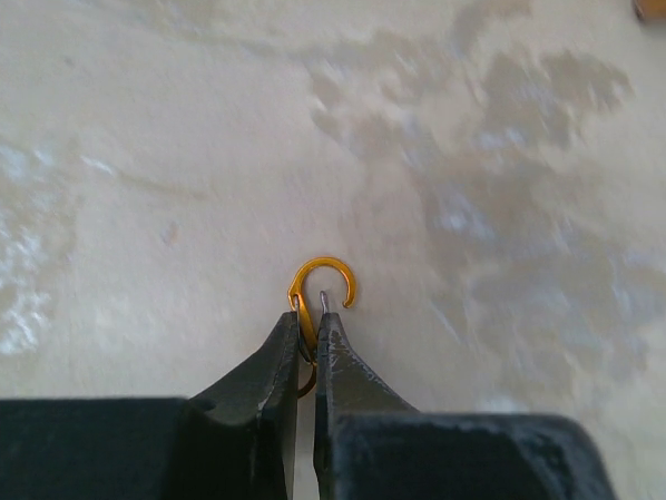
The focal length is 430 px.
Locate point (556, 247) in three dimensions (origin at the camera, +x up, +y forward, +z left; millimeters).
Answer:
(1, 163, -85)

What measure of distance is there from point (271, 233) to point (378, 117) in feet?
0.192

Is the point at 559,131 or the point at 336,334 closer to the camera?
the point at 336,334

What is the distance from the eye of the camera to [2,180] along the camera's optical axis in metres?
0.150

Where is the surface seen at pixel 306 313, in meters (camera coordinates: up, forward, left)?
(-0.022, 0.154, 0.009)

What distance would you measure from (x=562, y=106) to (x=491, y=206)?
0.050 meters

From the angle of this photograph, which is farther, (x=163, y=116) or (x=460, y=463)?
(x=163, y=116)

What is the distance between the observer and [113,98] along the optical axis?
15.5cm

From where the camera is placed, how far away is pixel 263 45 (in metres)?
0.160

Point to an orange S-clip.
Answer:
(322,261)

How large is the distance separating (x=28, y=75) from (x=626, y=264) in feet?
0.762

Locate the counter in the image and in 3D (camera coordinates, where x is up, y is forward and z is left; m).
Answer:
(141,146), at (0.037, 0.155, 0.068)

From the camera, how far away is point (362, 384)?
0.084 metres

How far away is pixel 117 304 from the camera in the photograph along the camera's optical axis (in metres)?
0.150

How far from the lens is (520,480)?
2.9 centimetres

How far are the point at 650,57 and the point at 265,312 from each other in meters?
0.182

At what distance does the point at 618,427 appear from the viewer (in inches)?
6.28

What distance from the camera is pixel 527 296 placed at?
16.1cm

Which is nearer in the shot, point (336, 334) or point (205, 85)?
point (336, 334)
